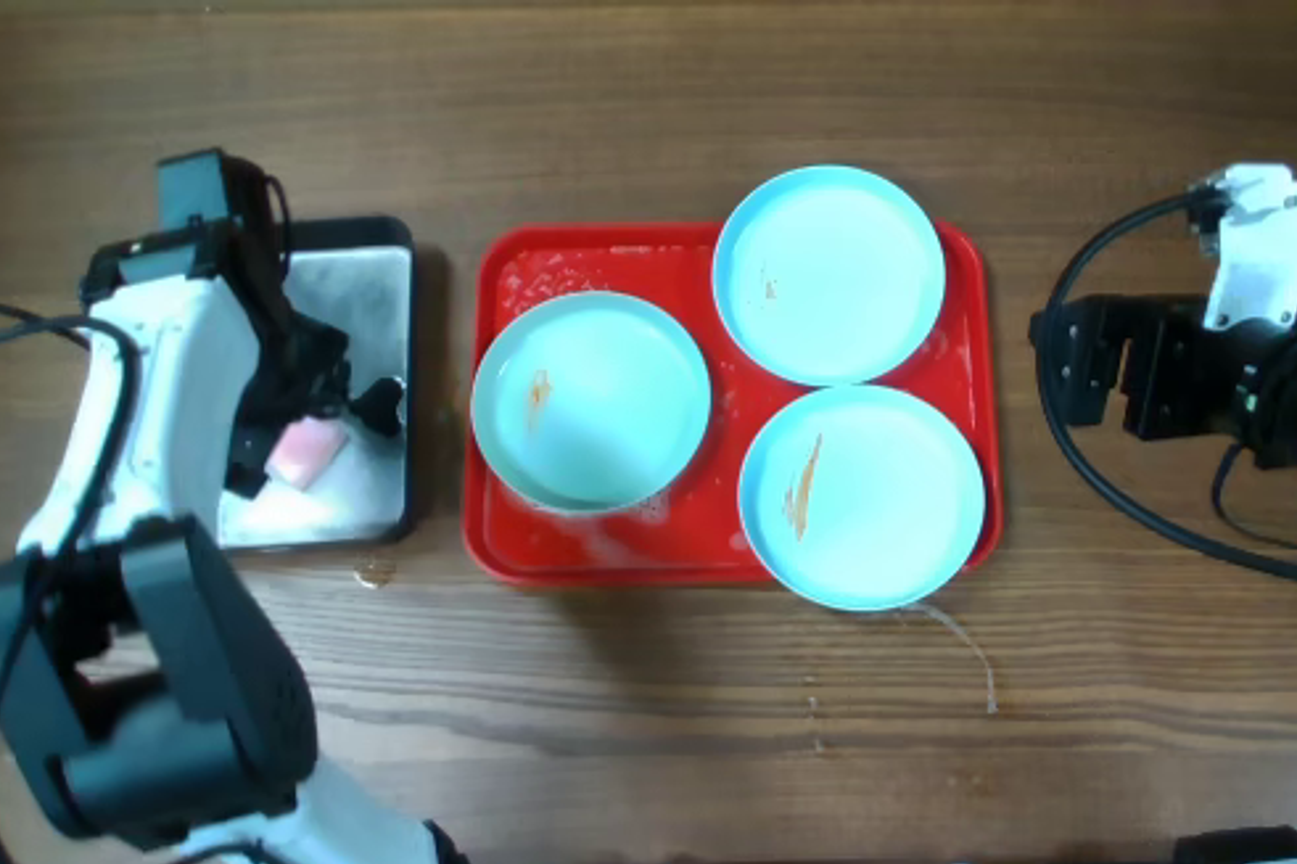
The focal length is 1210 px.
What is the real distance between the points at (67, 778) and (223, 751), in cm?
5.9
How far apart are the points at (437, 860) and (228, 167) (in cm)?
41.3
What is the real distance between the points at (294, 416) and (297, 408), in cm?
0.6
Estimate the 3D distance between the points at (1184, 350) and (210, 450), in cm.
45.2
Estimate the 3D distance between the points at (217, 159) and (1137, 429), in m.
0.518
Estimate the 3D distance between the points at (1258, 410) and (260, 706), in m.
0.443
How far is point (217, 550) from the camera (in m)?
0.463
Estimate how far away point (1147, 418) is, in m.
0.587
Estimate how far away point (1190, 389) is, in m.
0.587
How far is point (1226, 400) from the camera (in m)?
0.566
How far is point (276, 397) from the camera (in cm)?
73.0
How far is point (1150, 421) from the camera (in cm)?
58.8
